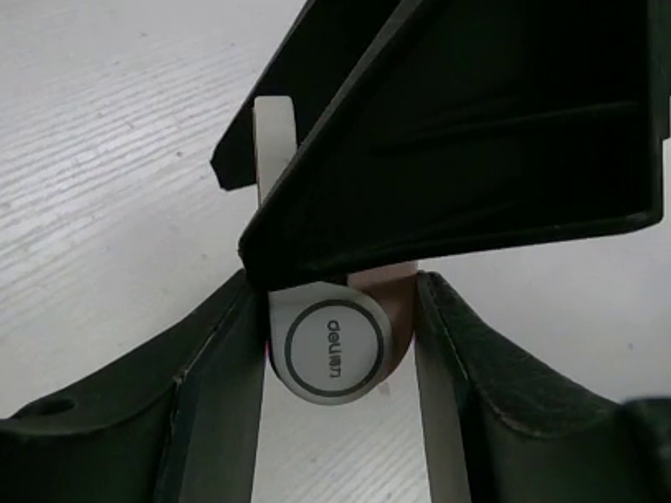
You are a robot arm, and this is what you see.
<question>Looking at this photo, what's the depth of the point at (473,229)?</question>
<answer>around 12.3 centimeters</answer>
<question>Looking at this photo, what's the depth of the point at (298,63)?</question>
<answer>around 17.6 centimeters</answer>
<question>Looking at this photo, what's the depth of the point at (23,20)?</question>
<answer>around 29.0 centimeters</answer>
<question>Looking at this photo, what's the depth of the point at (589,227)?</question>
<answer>around 11.9 centimeters</answer>
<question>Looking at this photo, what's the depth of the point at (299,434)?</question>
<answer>around 29.3 centimeters</answer>
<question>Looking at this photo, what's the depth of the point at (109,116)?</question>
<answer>around 29.6 centimeters</answer>
